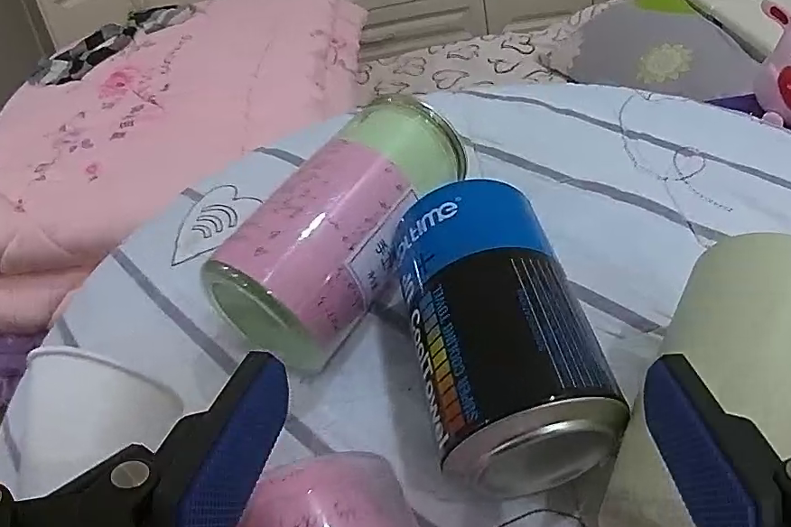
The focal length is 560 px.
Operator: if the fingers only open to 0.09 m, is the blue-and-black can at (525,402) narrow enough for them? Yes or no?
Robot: yes
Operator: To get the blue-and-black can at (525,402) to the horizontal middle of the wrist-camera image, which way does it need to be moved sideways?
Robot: left
